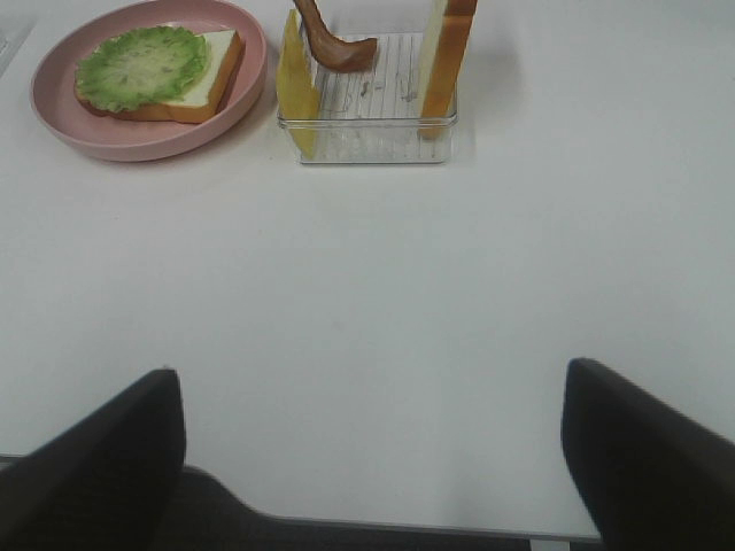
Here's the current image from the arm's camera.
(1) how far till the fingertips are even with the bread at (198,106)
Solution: 381 millimeters
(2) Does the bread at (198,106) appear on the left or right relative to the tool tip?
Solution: left
